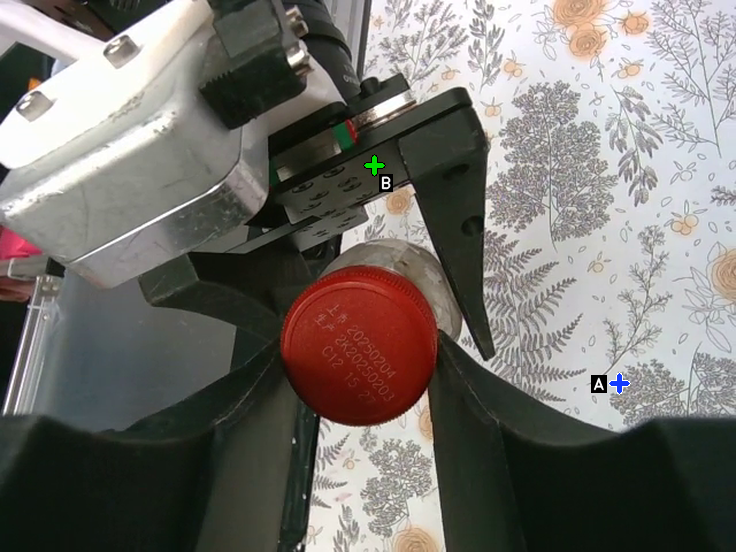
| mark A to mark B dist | 11.7 inches |
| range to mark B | 5.1 inches |
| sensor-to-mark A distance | 13.1 inches |
